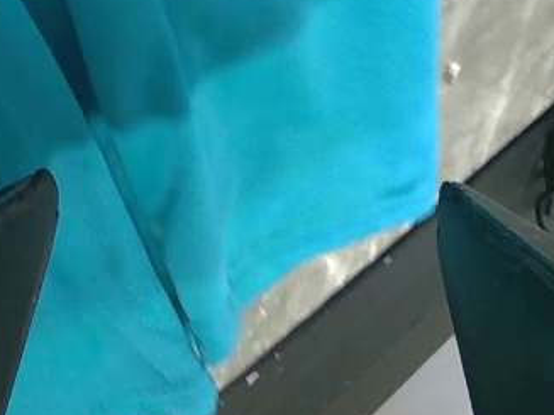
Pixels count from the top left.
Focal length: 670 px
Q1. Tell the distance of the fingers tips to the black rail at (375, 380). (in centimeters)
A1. 23.6cm

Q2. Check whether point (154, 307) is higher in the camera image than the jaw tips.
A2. no

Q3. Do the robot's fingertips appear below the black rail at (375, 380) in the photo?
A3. no

